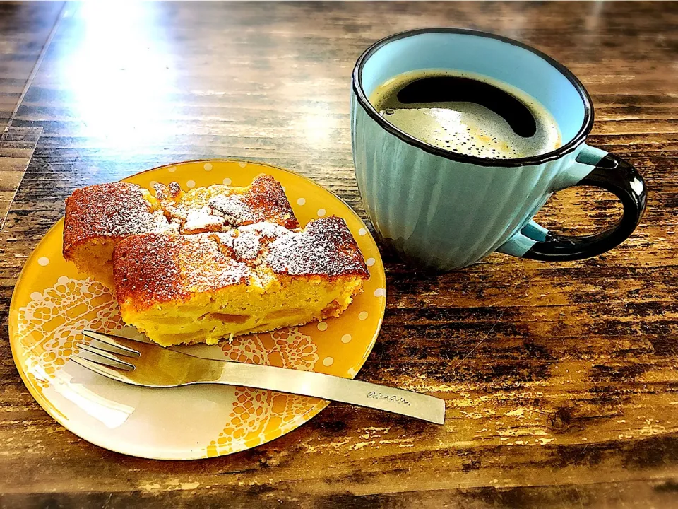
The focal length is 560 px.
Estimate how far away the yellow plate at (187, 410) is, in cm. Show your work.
Opposite edges: (9, 309), (385, 309)
Real span ≈ 14.0 cm
Span in the image = 385 − 9 = 376 px
Depth = focal length × real span / span in the image = 560 × 14.0 / 376 = 20.9 cm
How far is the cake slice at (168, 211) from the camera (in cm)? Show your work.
Opposite edges: (63, 256), (279, 182)
Real span ≈ 9.7 cm
Span in the image = √((279 − 63)² + (256 − 182)²) = 228 px
Depth = focal length × real span / span in the image = 560 × 9.7 / 228 = 23.8 cm
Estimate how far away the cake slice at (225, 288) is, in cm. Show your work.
Opposite edges: (115, 297), (369, 271)
Real span ≈ 9.9 cm
Span in the image = √((369 − 115)² + (297 − 271)²) = 255 px
Depth = focal length × real span / span in the image = 560 × 9.9 / 255 = 21.7 cm
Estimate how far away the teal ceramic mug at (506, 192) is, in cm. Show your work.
Opposite edges: (356, 181), (645, 183)
Real span ≈ 11.5 cm
Span in the image = √((645 − 356)² + (183 − 181)²) = 289 px
Depth = focal length × real span / span in the image = 560 × 11.5 / 289 = 22.3 cm
